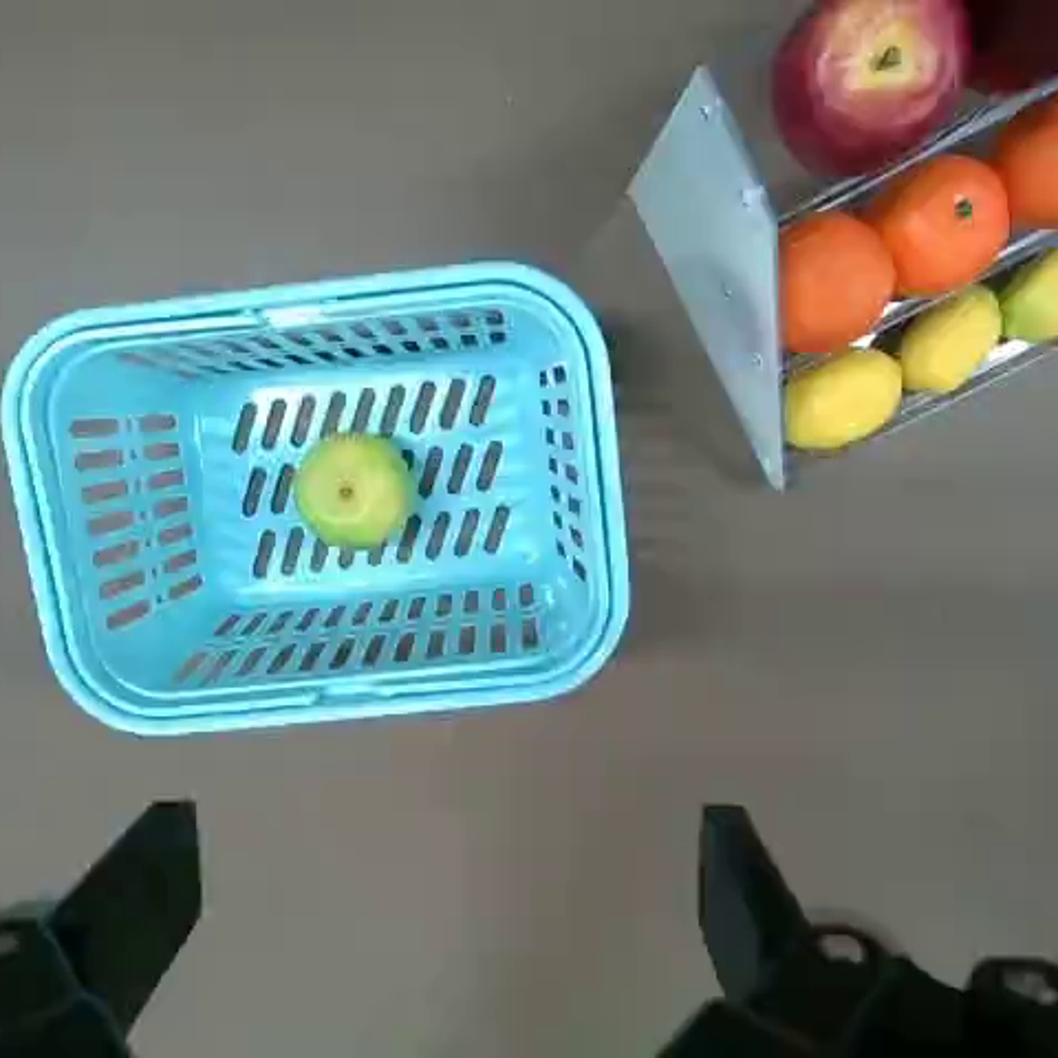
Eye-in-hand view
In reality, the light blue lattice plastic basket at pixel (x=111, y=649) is 323 mm wide.
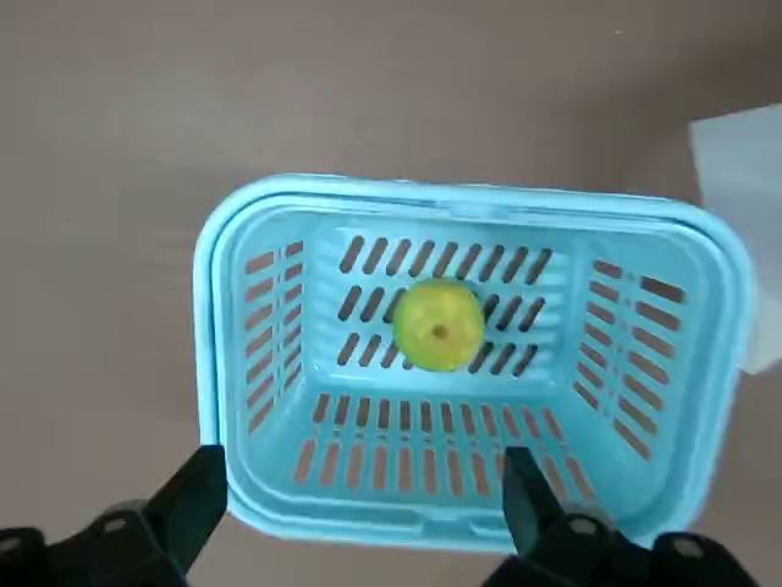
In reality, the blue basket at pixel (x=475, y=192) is 323 mm wide.
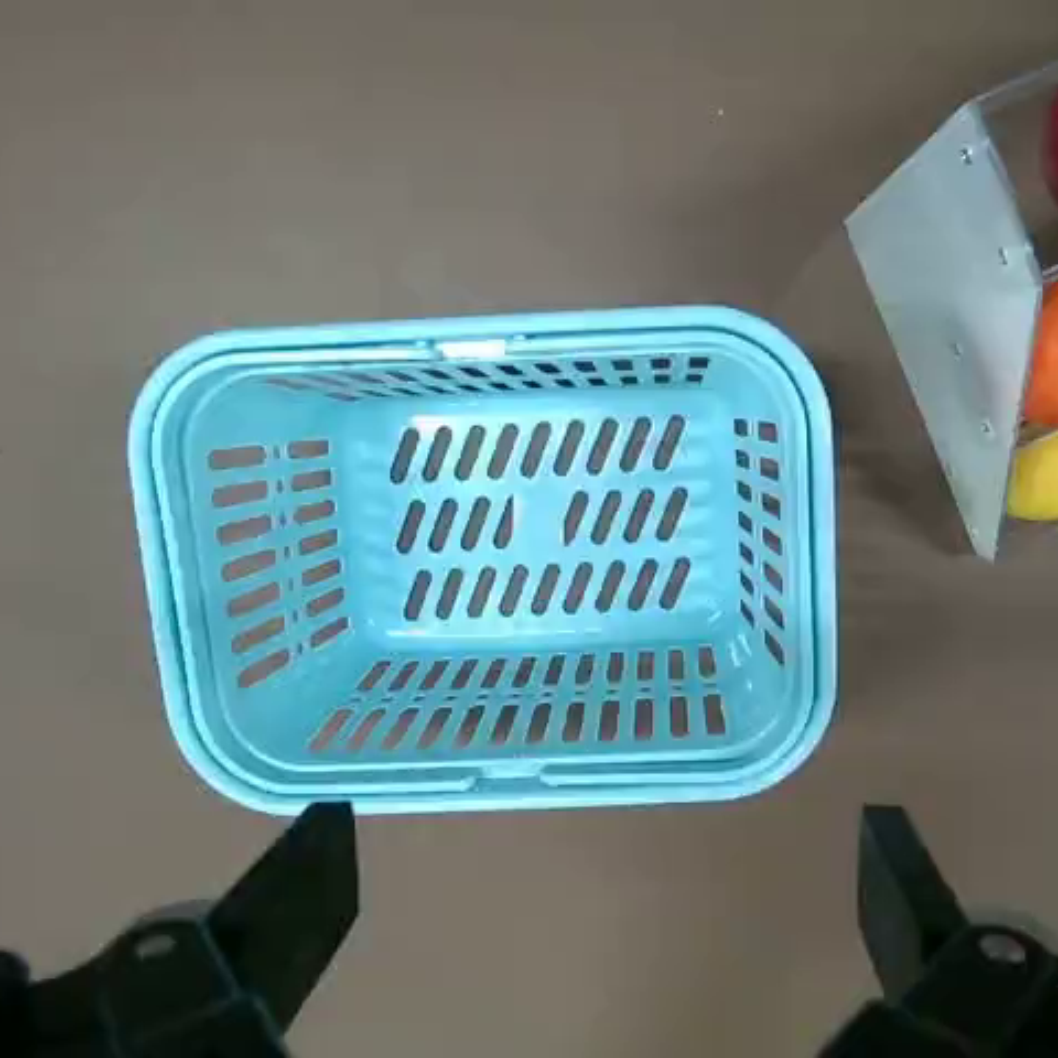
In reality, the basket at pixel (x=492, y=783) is 323 mm wide.
